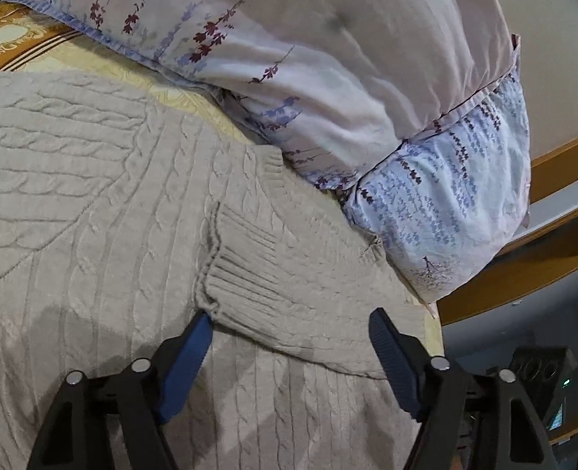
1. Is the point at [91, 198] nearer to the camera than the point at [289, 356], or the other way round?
The point at [91, 198] sits closer.
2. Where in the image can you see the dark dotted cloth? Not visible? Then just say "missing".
missing
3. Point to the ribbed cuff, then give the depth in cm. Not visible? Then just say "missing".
[235, 265], 14.7 centimetres
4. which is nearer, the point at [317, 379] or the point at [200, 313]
The point at [200, 313] is nearer.
